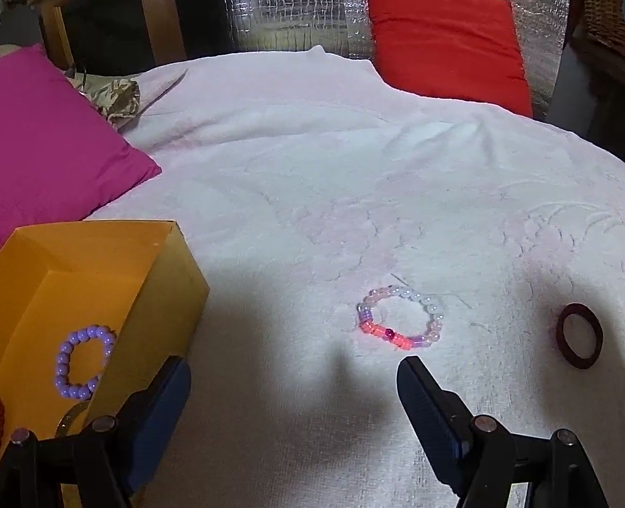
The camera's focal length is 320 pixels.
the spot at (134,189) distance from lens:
33.3 cm
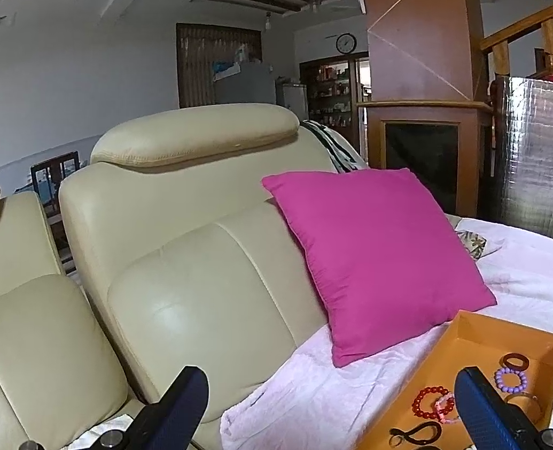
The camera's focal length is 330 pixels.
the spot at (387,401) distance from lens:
39.7 cm
